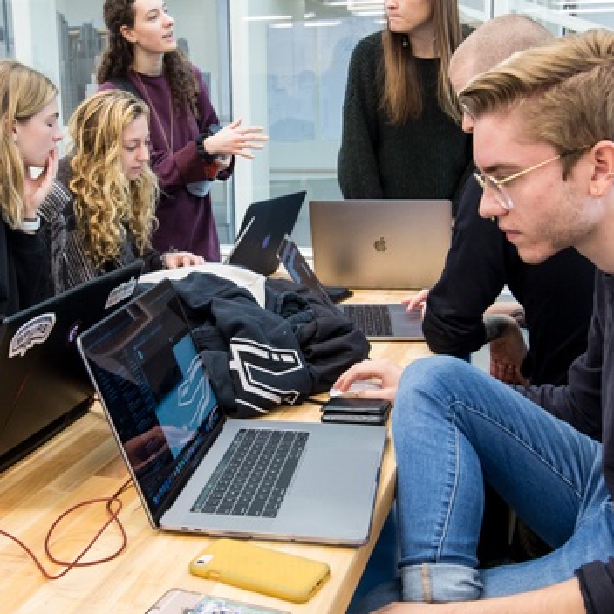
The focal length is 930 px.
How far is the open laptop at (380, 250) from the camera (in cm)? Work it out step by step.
Edges: (311, 243), (450, 243)
Physical span across the view ≈ 36.4 cm
Span in the image = 450 - 311 = 139 px
Distance = focal length × physical span / span in the image = 930 × 36.4 / 139 = 243.5 cm
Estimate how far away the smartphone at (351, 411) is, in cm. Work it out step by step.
Edges: (321, 408), (390, 411)
Physical span across the view ≈ 11.0 cm
Span in the image = √((390 - 321)² + (411 - 408)²) = 69 px
Distance = focal length × physical span / span in the image = 930 × 11.0 / 69 = 148.3 cm
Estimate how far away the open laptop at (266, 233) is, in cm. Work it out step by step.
Edges: (299, 191), (265, 275)
Physical span across the view ≈ 23.0 cm
Span in the image = √((299 - 265)² + (275 - 191)²) = 91 px
Distance = focal length × physical span / span in the image = 930 × 23.0 / 91 = 235.1 cm
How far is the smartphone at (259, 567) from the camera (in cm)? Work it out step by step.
Edges: (200, 553), (322, 586)
Physical span across the view ≈ 13.5 cm
Span in the image = √((322 - 200)² + (586 - 553)²) = 126 px
Distance = focal length × physical span / span in the image = 930 × 13.5 / 126 = 99.6 cm
